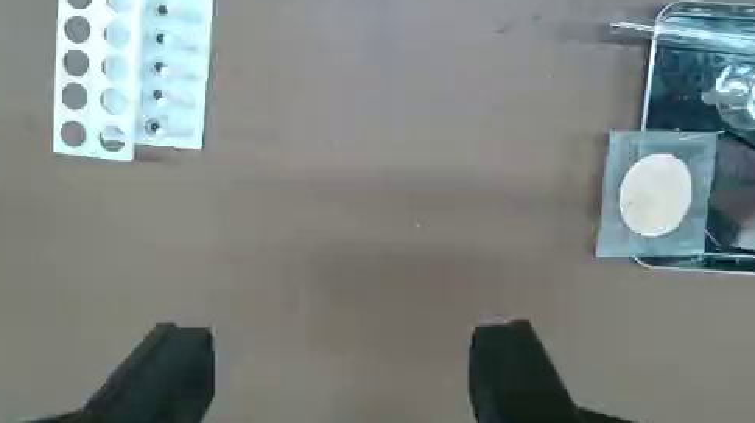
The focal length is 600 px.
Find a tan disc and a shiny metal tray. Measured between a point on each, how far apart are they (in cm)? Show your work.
Tan disc: pixel (654, 193), depth ~ 58.6 cm
Shiny metal tray: pixel (682, 70), depth ~ 58.9 cm
Difference in the image plane ~ 12.4 cm
Depth difference = 58.9 - 58.6 = 0.3 cm
Distance = sqrt(difference in the image plane**2 + depth difference**2) = sqrt(12.4**2 + 0.3**2) = 12.4 cm
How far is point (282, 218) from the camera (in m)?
0.62
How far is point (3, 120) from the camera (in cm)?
61.0
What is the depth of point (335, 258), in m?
0.62
